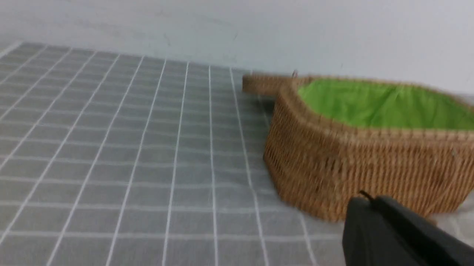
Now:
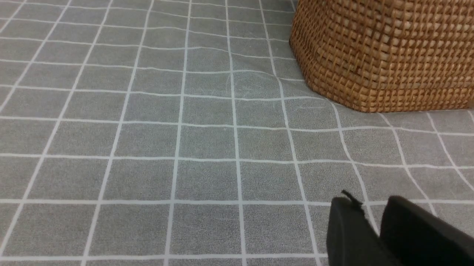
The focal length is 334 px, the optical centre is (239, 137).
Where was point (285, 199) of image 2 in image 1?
out of view
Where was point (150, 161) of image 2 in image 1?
out of view
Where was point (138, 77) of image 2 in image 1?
[131, 193]
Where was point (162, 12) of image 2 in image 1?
[155, 132]
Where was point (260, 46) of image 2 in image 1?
[239, 161]
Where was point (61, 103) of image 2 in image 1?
[63, 218]
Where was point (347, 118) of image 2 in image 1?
[313, 227]
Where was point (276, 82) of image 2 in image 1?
[251, 195]
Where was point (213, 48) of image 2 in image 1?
[198, 164]
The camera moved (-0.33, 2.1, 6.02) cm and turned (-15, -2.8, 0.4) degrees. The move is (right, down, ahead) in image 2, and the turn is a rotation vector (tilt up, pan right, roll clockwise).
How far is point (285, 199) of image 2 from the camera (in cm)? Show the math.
In image 1: out of view, so can't triangulate
Depth ≈ 24.2 cm
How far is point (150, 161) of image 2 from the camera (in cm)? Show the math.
In image 1: out of view, so can't triangulate
Depth ≈ 25.2 cm
